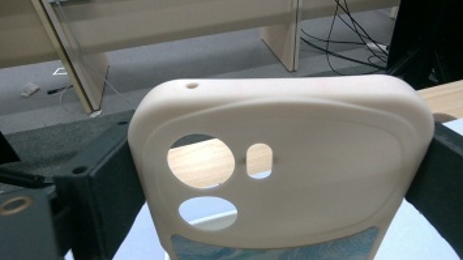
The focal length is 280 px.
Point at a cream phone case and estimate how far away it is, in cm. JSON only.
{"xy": [279, 166], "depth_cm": 7.9}
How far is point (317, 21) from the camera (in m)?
2.33
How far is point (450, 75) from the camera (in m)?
1.27
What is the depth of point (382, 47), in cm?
188.3
